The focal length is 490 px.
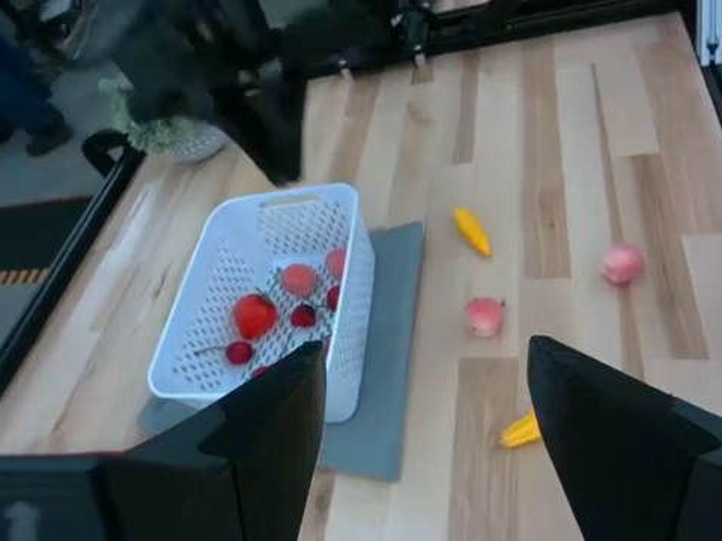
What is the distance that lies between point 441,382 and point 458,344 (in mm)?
35

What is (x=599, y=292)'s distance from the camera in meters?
0.386

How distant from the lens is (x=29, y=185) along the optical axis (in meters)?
2.725

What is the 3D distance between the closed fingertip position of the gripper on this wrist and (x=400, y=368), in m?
0.295

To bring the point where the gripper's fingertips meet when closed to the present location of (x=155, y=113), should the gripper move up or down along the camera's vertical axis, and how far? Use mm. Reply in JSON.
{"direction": "up", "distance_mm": 134}

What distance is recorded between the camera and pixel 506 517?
1.037ft

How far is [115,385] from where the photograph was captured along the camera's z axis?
49.4 centimetres

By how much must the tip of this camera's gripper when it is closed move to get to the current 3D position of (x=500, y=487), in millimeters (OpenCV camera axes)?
(81, 129, 218)

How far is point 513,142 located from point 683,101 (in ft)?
0.552

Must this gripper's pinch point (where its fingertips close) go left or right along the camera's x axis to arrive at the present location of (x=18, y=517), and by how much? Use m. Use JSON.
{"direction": "left", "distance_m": 0.040}

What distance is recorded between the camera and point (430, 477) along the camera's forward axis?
1.137 feet

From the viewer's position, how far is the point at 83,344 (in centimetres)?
54.3

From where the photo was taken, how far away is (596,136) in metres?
0.483

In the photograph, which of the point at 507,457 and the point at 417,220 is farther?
the point at 417,220

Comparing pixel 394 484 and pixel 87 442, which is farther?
pixel 87 442

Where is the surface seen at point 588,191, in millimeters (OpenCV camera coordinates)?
(213, -74, 446)

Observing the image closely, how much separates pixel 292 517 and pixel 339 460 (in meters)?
0.305

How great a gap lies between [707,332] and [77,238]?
2.295ft

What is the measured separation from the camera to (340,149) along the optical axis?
60.0 centimetres

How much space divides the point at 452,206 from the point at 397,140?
0.439ft

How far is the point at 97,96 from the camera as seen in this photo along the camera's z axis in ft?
10.333

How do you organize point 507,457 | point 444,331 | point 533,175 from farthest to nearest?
point 533,175, point 444,331, point 507,457

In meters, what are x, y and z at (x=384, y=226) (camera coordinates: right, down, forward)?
(0.024, -0.046, 0.502)

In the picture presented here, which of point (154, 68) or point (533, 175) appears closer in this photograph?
point (154, 68)

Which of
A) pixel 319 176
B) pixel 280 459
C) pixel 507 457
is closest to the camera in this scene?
pixel 280 459

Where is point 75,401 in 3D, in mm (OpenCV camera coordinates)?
(-287, 133, 498)
